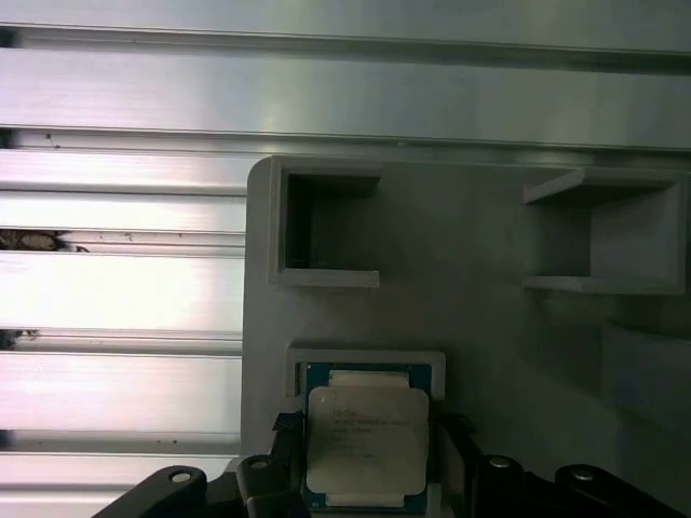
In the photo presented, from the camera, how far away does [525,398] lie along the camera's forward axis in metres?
0.167

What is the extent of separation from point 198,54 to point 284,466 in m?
0.154

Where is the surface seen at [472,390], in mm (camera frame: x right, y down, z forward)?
(50, 49, 166)

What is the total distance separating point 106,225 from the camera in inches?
6.66

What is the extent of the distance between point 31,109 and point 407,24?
6.03 inches

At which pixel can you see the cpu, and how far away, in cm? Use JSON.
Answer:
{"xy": [367, 437], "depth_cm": 15.0}

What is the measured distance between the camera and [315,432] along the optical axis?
0.489 ft

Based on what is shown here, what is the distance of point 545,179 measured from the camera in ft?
0.544

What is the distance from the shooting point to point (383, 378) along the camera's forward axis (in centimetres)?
15.2

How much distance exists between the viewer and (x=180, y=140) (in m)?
0.169

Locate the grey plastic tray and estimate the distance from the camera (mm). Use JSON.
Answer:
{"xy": [465, 239], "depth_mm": 165}

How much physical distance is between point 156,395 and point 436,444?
0.360ft

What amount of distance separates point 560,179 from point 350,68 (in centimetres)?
9.1

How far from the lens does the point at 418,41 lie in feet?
0.563

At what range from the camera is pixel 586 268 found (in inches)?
6.56

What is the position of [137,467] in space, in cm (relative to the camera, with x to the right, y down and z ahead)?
(-8.3, 8.2, 16.9)

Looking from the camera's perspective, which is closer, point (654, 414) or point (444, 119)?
point (654, 414)
